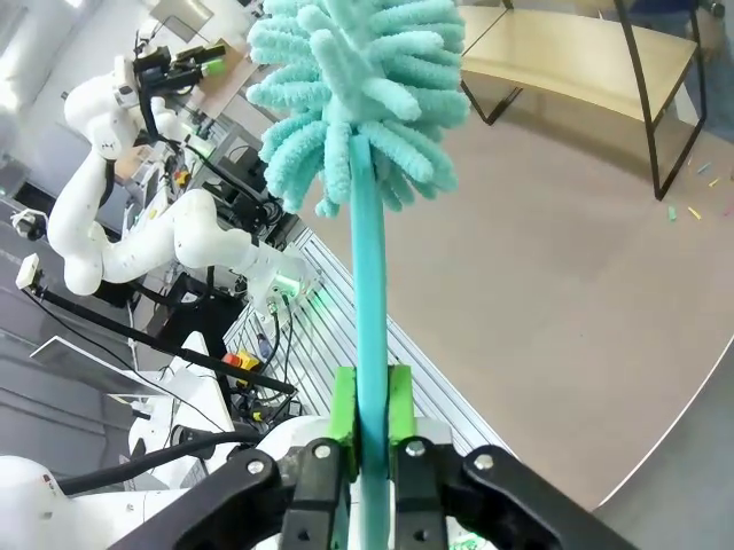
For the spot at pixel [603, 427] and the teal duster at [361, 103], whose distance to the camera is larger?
the spot at pixel [603, 427]
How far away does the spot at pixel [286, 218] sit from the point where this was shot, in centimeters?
282cm
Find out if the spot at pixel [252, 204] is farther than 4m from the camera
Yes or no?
no
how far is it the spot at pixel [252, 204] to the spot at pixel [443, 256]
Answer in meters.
2.13m
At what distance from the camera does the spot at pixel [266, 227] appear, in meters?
2.72m
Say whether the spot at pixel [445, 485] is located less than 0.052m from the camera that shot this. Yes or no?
no
